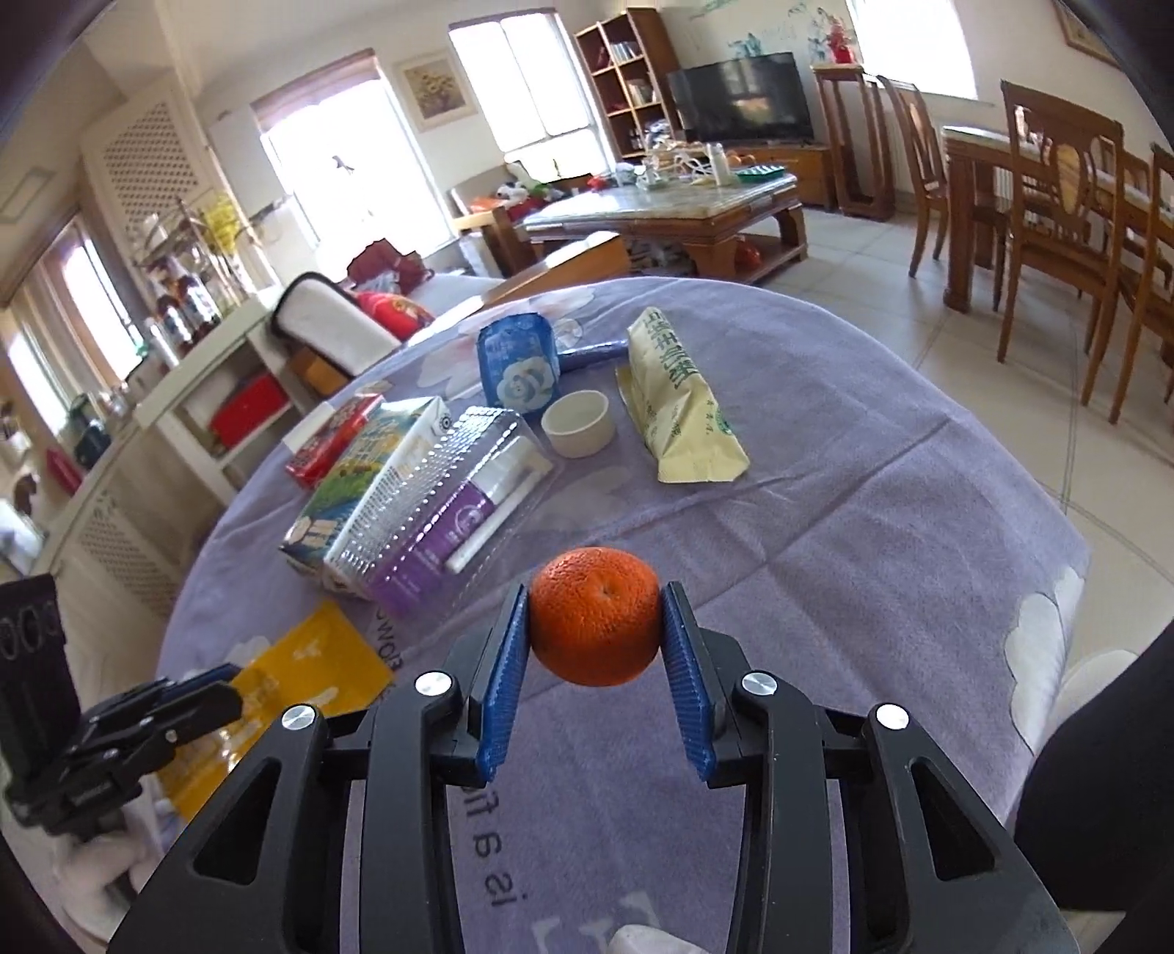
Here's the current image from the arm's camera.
How about the blue printed wrapper, does it exceed 100mm across? Reply YES or NO. -> NO.
Where along the depth axis is the blue printed wrapper, counting from the camera? -> 278mm.
